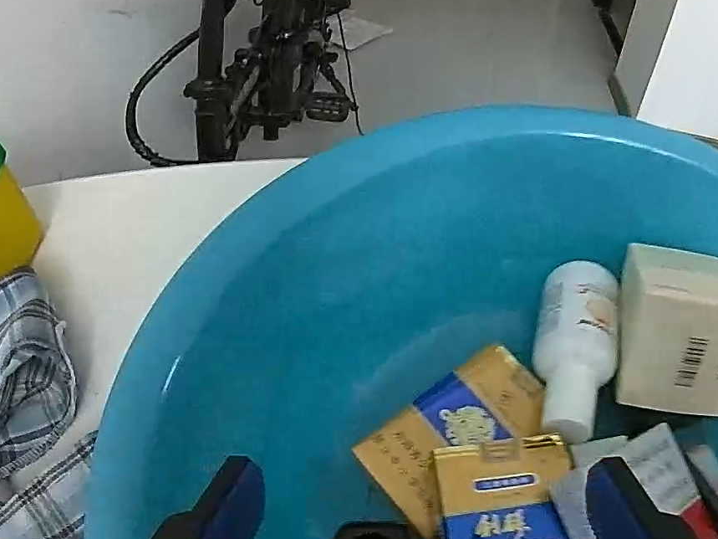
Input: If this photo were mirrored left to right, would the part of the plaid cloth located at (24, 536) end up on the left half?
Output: no
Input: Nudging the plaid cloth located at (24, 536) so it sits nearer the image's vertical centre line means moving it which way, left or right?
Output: right
